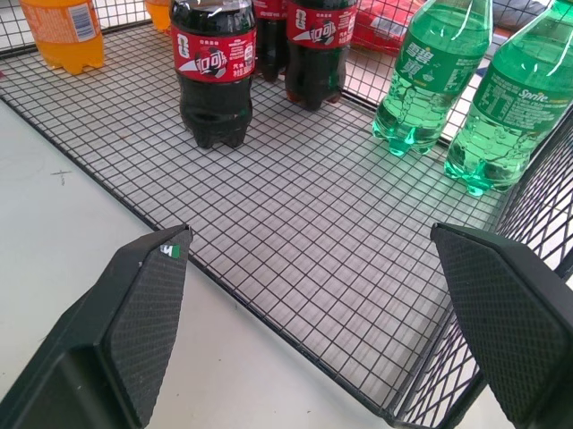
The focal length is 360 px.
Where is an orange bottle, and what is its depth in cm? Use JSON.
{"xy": [64, 26], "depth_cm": 32.7}
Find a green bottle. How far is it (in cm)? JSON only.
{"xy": [524, 94], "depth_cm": 24.2}
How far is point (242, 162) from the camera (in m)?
0.308
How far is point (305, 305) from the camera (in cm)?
22.2
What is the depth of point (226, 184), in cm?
28.7
